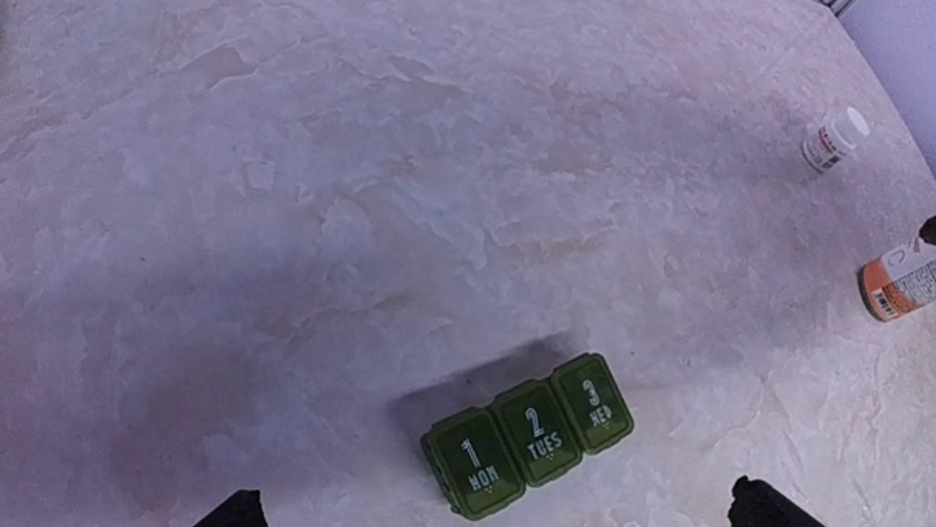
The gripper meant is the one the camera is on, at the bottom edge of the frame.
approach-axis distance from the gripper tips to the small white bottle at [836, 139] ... 33.0 centimeters.
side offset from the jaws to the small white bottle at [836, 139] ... 29.0 centimeters to the right.
